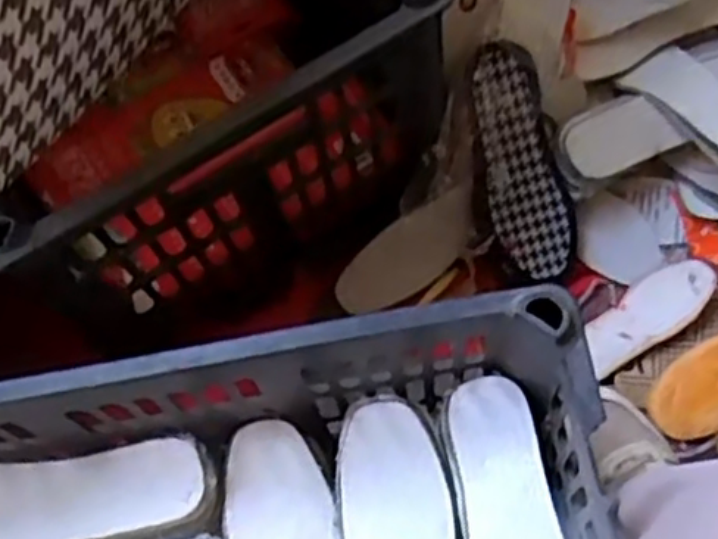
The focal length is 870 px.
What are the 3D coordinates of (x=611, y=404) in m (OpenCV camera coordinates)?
(0.200, 0.107, 0.671)

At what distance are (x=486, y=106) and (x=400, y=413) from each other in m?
0.287

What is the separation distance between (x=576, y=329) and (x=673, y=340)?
303mm

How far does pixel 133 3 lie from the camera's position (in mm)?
530

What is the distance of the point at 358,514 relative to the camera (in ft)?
1.755

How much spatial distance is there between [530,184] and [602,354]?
156mm

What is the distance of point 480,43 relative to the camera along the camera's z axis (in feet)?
2.279

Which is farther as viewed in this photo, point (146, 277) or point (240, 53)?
point (240, 53)

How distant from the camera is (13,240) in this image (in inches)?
20.59

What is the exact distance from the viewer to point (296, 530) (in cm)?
54.4

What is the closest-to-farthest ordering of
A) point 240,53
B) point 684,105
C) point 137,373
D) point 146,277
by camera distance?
point 137,373, point 146,277, point 684,105, point 240,53

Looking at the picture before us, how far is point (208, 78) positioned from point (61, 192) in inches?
6.43

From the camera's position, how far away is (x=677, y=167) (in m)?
0.756

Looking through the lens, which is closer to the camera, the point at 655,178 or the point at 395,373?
the point at 395,373

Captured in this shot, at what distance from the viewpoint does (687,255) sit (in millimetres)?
758

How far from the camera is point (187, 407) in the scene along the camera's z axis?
53.3cm

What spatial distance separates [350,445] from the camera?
0.550m

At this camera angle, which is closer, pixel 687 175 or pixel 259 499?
pixel 259 499

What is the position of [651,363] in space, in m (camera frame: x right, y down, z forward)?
(0.250, 0.080, 0.724)

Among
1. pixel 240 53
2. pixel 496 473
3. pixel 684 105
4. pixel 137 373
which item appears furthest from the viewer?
pixel 240 53

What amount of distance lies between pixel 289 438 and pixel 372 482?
0.068m

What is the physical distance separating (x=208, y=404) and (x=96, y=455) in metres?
0.085

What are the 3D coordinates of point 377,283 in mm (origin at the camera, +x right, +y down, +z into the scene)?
(17, 13, 749)
